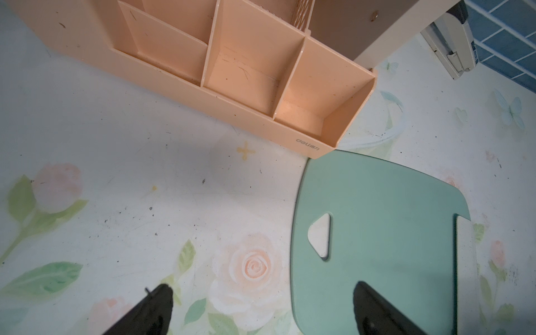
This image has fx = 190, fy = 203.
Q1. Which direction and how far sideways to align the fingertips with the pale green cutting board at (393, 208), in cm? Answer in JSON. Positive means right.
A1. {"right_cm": 20.6}

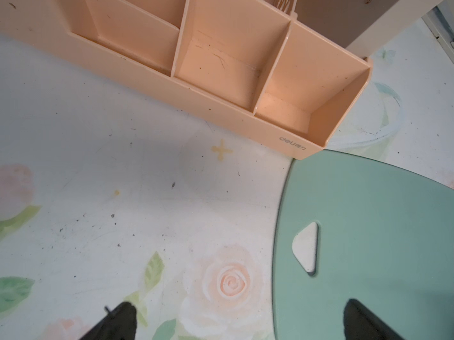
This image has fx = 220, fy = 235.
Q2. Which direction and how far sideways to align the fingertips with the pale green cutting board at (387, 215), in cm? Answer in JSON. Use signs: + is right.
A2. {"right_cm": 20.3}

